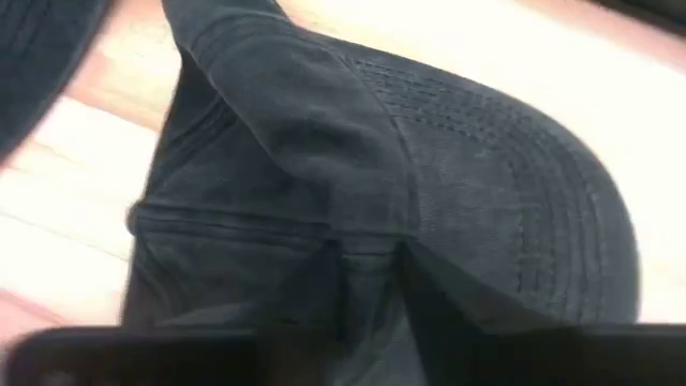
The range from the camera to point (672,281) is 148 mm.
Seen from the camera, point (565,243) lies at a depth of 140 mm.
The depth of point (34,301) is 146 mm.
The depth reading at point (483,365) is 58 mm.
